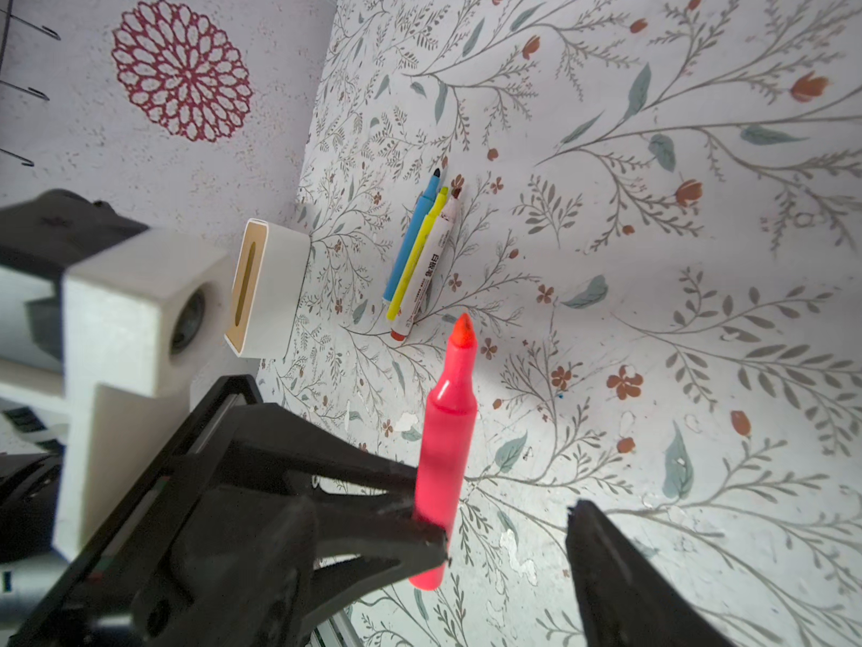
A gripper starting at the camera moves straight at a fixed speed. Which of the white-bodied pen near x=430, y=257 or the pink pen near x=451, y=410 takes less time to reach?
The pink pen
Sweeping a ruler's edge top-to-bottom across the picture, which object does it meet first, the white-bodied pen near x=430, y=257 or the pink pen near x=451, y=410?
The white-bodied pen
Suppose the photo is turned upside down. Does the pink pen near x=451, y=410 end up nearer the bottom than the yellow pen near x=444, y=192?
No
